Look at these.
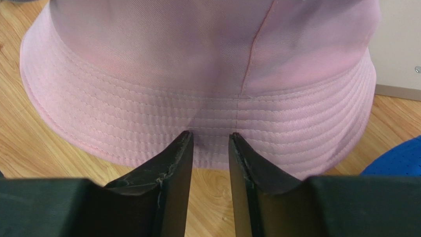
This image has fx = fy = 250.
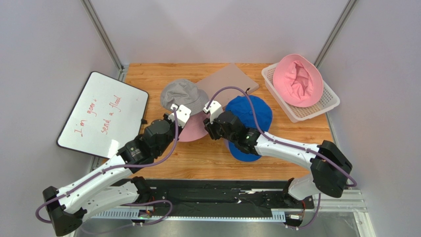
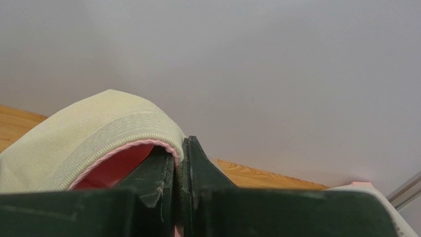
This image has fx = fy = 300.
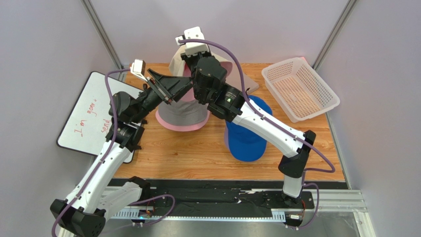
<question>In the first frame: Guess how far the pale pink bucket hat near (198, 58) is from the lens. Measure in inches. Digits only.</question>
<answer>4.7</answer>
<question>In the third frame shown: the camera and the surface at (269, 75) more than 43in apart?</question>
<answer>No.</answer>
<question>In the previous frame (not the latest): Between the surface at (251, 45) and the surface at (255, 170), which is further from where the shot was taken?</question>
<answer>surface at (255, 170)</answer>
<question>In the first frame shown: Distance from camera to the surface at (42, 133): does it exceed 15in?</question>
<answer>No.</answer>
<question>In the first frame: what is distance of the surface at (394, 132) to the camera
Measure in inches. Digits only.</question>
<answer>11.5</answer>
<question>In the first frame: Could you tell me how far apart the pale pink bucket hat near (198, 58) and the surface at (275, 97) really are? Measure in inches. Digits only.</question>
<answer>2.0</answer>
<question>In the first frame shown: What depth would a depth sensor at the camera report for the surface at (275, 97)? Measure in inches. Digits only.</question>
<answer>5.5</answer>
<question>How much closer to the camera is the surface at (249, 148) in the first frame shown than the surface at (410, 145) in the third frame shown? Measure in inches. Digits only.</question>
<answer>24.1</answer>
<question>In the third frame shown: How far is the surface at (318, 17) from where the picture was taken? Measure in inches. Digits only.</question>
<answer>20.7</answer>
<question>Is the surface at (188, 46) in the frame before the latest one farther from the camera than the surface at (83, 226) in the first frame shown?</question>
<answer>Yes.</answer>
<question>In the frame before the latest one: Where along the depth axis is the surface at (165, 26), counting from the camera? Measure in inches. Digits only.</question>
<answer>21.3</answer>
